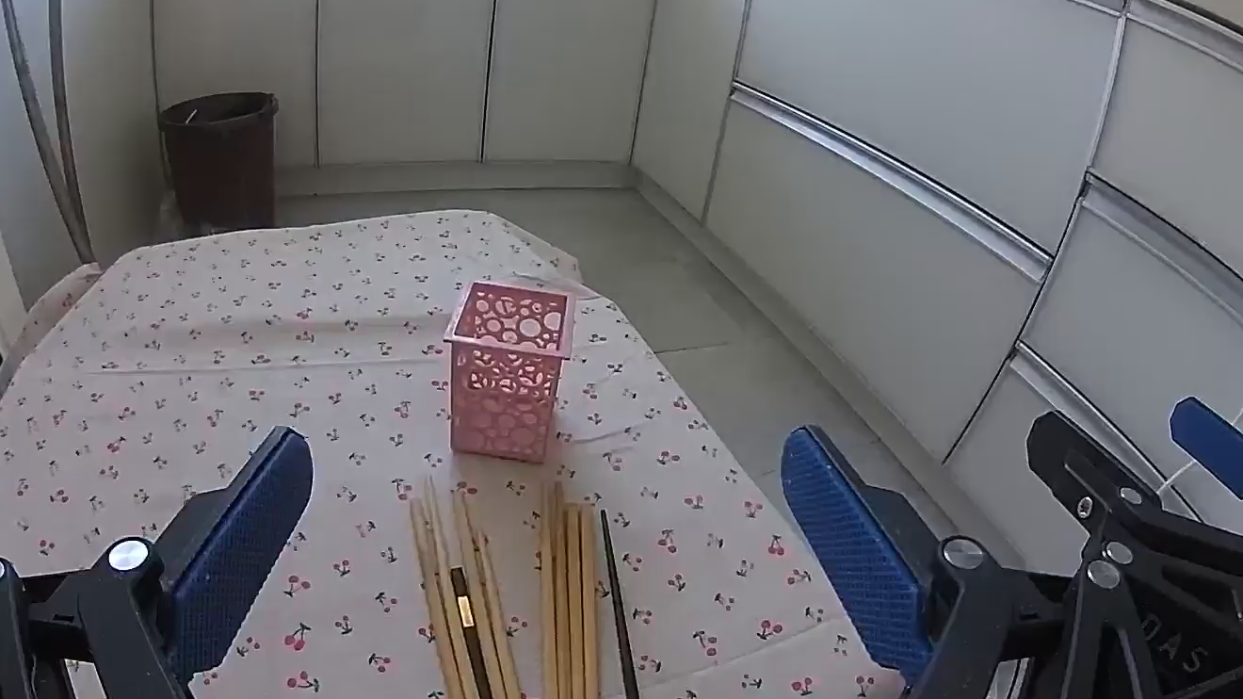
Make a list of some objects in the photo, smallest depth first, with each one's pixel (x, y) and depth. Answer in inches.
- pink plastic basket: [525, 399]; 14.4 in
- brown trash can: [218, 149]; 36.4 in

